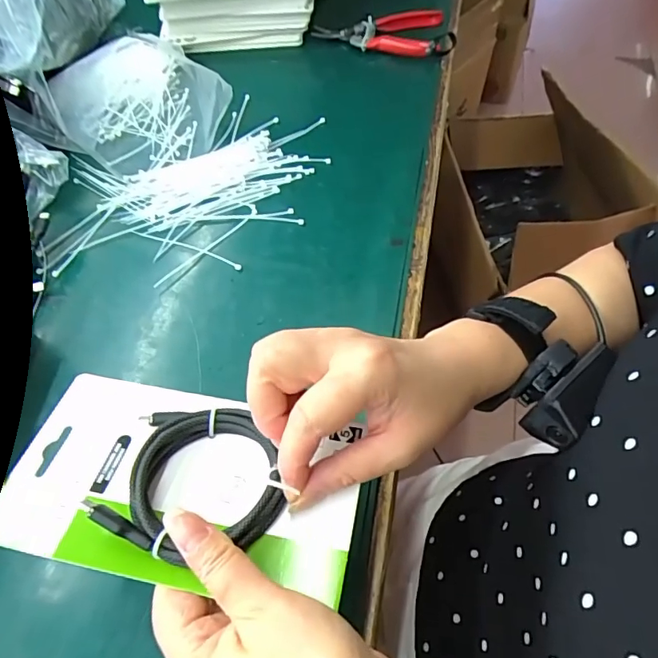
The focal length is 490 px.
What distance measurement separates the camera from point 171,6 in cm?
56.8

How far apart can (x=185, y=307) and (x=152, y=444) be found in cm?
16.9

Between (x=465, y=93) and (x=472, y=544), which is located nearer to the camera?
(x=472, y=544)

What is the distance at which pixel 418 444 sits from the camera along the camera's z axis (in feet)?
0.786

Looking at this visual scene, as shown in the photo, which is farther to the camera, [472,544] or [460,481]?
[460,481]

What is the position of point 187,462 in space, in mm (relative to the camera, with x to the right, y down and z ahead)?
(-76, 72, 263)

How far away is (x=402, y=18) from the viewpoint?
2.023 feet

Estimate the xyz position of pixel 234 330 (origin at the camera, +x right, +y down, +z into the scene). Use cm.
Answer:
(-7.4, 0.1, 38.5)

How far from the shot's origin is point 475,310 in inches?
11.96

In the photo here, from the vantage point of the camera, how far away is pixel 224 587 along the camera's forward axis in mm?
200

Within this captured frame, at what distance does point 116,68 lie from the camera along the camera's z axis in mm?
549

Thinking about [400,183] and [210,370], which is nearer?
[210,370]

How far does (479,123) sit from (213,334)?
117.4 centimetres

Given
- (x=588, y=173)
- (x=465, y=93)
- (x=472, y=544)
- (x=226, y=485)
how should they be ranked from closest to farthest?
(x=226, y=485), (x=472, y=544), (x=588, y=173), (x=465, y=93)

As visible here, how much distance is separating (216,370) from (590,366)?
250mm

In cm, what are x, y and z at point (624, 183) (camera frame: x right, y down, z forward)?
(73.7, -36.4, 122.3)

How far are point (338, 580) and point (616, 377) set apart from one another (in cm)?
18.0

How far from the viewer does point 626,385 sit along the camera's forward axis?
252 millimetres

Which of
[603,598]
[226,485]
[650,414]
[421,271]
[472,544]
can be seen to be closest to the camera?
[603,598]

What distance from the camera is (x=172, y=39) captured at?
597 mm

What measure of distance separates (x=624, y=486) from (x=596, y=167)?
4.109 ft

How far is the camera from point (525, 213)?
1344 millimetres

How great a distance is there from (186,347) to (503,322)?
0.232 m
